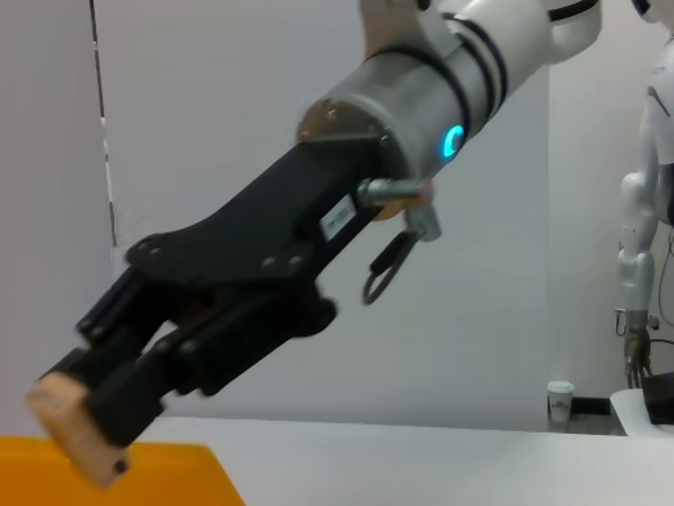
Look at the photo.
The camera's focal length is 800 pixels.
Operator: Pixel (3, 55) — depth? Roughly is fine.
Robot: Somewhere near 68 centimeters.
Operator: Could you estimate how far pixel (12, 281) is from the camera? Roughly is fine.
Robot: Around 69 centimeters.
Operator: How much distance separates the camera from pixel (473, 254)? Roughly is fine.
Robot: About 70 centimeters.
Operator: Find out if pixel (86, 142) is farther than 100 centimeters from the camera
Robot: no
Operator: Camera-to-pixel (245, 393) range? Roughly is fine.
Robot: Roughly 77 centimeters.
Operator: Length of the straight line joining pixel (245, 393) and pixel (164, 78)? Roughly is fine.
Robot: Estimated: 30 centimeters.
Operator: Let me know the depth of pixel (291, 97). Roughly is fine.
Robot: The depth is 71 centimeters.
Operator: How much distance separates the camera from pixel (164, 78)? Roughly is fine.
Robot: Maybe 73 centimeters.
